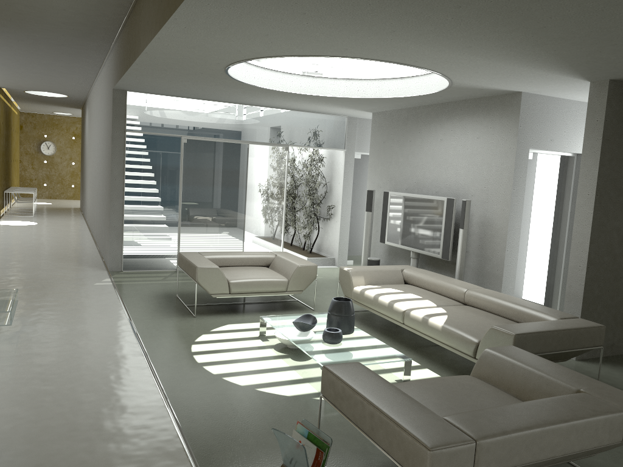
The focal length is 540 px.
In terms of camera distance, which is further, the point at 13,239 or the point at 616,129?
the point at 13,239

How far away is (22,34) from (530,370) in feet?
25.0

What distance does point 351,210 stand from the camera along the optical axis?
32.8ft

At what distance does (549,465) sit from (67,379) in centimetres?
334

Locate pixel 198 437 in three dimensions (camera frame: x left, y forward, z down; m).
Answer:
(0.70, 3.33, 1.26)

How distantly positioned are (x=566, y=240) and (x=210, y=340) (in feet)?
14.7

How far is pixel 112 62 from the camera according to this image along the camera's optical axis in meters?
7.95

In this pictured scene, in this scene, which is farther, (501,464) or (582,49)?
(582,49)

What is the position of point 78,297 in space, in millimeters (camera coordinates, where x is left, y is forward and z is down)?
(2804, 6500, 773)

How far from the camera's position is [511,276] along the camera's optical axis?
622 cm

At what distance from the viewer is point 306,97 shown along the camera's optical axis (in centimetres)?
748

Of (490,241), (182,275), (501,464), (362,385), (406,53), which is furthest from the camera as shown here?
(182,275)

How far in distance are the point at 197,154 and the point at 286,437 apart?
6278 mm

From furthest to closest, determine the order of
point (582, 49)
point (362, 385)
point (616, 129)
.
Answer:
point (616, 129)
point (582, 49)
point (362, 385)

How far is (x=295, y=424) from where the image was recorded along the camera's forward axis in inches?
141

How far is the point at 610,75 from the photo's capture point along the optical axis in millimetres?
4818

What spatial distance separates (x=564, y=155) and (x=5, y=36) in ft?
25.1

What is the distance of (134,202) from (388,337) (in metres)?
4.57

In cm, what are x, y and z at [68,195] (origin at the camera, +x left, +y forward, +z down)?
(970, 2154, -152)

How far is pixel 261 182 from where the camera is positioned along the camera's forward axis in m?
8.94

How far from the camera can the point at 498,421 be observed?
248cm

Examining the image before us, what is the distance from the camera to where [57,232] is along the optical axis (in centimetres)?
1200

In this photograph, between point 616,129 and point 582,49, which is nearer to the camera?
point 582,49
